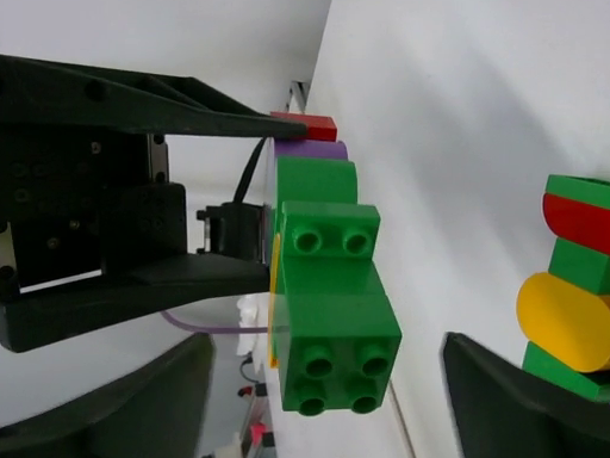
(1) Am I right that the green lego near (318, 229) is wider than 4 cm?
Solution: No
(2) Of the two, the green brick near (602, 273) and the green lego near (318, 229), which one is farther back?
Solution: The green brick
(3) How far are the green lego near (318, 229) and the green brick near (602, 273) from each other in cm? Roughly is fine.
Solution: 14 cm
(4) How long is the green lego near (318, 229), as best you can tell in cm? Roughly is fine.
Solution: 3 cm
